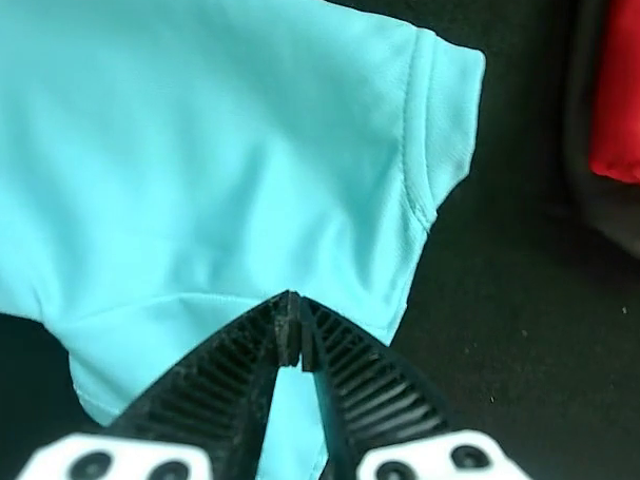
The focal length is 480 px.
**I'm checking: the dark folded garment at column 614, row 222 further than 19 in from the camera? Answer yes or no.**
No

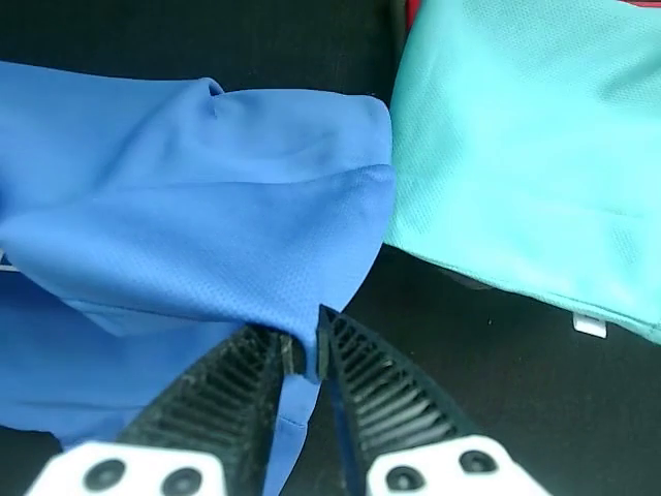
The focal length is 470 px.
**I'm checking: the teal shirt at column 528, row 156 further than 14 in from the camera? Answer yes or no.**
No

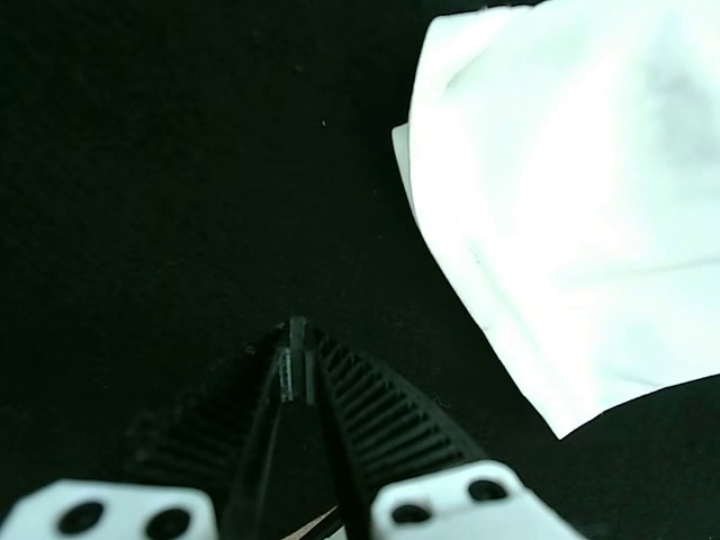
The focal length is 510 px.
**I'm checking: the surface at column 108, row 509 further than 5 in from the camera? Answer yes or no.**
No

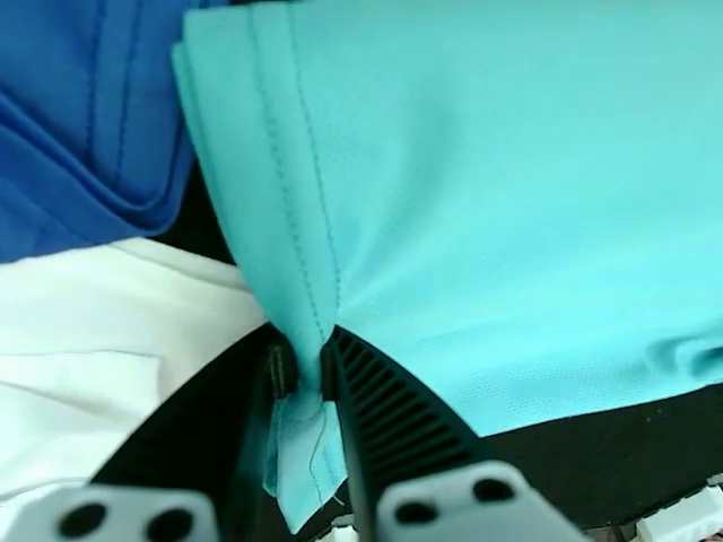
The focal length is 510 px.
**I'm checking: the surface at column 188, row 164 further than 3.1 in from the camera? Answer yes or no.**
Yes

